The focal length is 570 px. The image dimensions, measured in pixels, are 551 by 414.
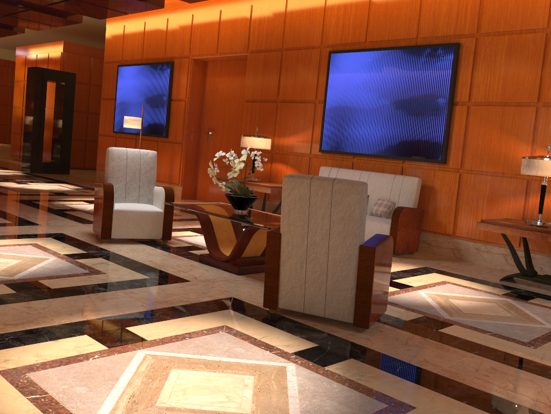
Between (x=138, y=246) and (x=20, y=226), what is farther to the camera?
(x=20, y=226)

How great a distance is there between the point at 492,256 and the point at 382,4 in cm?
358

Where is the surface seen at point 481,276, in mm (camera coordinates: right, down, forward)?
(2153, 723, 5944)

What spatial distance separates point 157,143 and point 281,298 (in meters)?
8.02

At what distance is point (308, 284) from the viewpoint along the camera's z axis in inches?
146

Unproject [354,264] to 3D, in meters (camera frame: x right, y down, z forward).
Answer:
(0.49, 0.36, 3.56)

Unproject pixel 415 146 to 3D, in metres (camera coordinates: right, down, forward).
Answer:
(1.77, -0.76, 7.16)

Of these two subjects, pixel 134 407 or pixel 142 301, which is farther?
pixel 142 301

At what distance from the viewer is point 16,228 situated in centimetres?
613

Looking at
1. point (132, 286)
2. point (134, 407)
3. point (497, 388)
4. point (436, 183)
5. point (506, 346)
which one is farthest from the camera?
point (436, 183)

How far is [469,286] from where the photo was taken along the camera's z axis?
540 cm

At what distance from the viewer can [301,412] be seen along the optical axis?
246 centimetres

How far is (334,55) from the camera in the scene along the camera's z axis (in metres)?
8.06

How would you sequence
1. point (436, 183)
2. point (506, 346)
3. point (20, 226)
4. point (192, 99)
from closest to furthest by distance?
1. point (506, 346)
2. point (20, 226)
3. point (436, 183)
4. point (192, 99)

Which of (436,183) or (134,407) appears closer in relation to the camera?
(134,407)

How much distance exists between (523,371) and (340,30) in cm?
593

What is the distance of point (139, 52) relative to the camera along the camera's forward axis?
460 inches

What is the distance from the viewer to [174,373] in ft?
9.01

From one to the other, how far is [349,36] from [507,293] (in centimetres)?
432

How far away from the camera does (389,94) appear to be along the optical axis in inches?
292

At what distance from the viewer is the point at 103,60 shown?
16.5 m

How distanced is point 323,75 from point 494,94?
262 cm

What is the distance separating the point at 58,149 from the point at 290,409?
1293 cm
